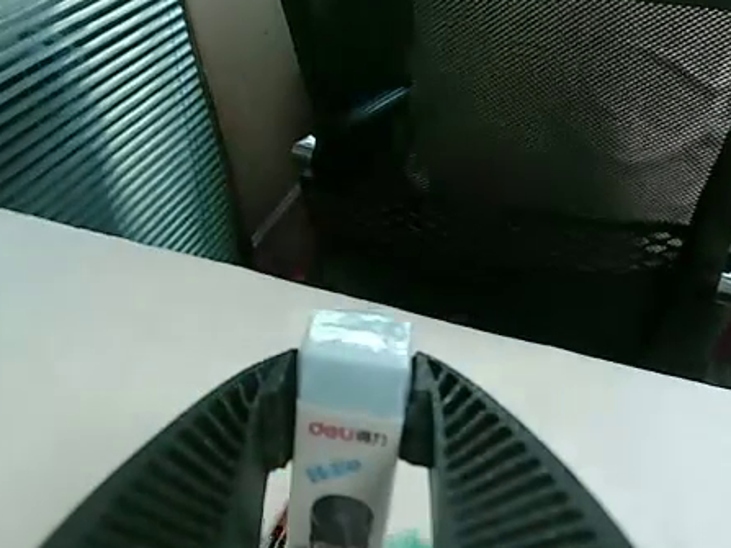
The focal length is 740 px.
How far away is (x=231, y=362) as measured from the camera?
19.01 inches

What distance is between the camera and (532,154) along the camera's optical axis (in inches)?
25.89

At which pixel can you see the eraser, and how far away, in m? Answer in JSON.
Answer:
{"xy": [344, 521], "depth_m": 0.135}

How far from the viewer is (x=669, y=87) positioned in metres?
0.573

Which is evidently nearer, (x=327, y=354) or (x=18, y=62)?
(x=327, y=354)

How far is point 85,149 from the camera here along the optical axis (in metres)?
0.972

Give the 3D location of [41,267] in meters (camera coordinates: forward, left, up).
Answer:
(0.554, 0.242, 0.005)

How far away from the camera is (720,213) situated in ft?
1.992

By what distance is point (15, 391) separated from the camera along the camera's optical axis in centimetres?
47.2

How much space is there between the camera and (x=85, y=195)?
99.1 cm

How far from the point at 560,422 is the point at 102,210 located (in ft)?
2.555

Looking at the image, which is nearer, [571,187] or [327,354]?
[327,354]

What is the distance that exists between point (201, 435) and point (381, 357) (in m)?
0.032

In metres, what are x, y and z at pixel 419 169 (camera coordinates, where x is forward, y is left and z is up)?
(0.725, -0.053, 0.103)

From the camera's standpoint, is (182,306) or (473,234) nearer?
(182,306)

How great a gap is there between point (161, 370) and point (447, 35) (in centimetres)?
36.0

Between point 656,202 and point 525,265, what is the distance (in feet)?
0.483

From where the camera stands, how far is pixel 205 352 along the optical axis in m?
0.489
